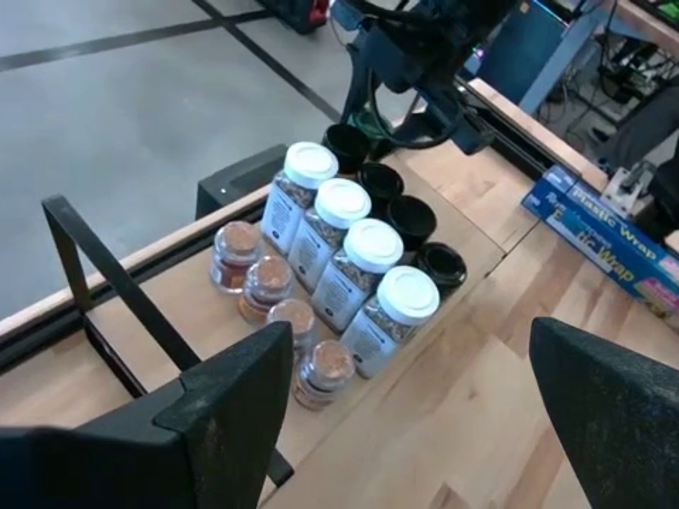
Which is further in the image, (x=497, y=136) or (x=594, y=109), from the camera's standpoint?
(x=594, y=109)

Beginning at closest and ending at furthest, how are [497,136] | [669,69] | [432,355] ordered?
1. [432,355]
2. [497,136]
3. [669,69]

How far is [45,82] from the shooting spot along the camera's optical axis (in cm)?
175.7

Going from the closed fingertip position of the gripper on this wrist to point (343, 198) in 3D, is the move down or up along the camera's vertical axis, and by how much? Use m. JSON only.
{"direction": "up", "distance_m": 0.065}

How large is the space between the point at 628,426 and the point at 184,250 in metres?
0.437

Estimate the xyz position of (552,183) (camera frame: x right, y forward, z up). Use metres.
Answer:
(0.316, 0.662, 0.106)

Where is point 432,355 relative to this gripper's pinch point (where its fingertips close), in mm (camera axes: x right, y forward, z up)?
(84, 381, -89)

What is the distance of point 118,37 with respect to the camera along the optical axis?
2.032 m

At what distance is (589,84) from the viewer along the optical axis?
307.4 cm

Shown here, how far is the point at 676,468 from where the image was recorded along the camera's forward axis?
0.059 metres

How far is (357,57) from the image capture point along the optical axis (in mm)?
400

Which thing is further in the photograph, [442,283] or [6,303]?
[6,303]

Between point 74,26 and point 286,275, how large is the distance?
218.1 centimetres

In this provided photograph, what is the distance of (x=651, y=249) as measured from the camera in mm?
625

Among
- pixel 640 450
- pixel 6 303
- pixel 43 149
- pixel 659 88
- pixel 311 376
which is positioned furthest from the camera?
pixel 659 88

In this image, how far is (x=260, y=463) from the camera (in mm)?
86

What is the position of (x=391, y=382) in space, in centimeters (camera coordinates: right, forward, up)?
(5.2, 45.7, -12.9)

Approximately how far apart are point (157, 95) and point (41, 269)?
0.893 meters

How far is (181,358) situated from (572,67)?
7.963 feet

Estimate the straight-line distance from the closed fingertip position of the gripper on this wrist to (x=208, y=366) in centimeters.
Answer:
4.8

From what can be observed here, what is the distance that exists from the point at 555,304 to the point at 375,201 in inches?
13.54

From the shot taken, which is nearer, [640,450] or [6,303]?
[640,450]

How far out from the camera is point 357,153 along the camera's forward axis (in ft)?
1.358

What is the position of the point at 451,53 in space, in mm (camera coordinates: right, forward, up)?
(90, 361, 161)

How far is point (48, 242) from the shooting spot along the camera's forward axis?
4.505 ft

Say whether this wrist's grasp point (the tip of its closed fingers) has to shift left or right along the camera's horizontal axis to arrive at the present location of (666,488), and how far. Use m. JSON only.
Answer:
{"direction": "right", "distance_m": 0.030}
